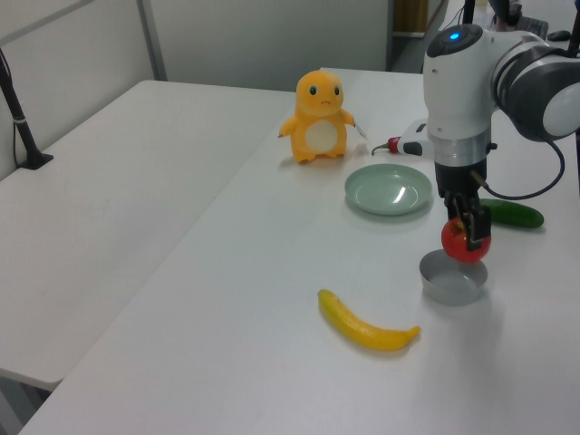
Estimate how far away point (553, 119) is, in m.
0.654
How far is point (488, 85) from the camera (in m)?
0.727
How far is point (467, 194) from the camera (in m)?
0.829
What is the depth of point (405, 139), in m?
0.826
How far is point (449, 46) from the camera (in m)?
0.696
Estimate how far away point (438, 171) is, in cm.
83.5
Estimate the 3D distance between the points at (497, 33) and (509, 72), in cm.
5.8
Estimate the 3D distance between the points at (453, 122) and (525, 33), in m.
0.147
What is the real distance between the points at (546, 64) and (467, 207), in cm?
24.8
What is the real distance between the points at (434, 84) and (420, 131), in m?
0.106
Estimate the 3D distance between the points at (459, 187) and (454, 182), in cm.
1.1
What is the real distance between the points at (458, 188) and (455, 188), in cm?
0.4
